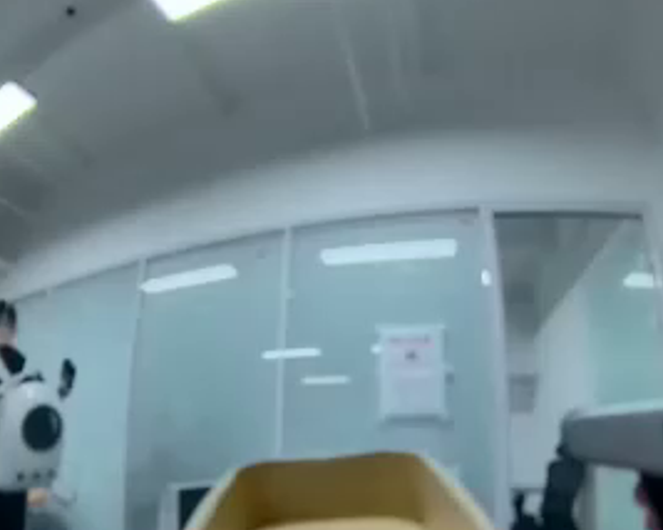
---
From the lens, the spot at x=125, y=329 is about 7.6 ft away.
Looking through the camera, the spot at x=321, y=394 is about 5.7 ft away.
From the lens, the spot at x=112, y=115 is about 9.5 ft away.
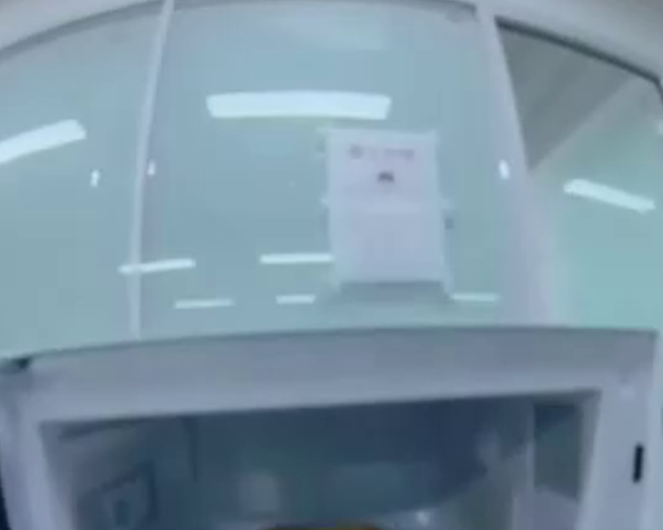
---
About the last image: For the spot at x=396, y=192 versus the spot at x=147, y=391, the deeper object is the spot at x=396, y=192.
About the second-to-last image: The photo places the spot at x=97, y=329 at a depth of 7.9 ft.
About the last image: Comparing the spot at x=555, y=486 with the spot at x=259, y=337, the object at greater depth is the spot at x=555, y=486.
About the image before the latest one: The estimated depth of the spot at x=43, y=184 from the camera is 10.8 ft.
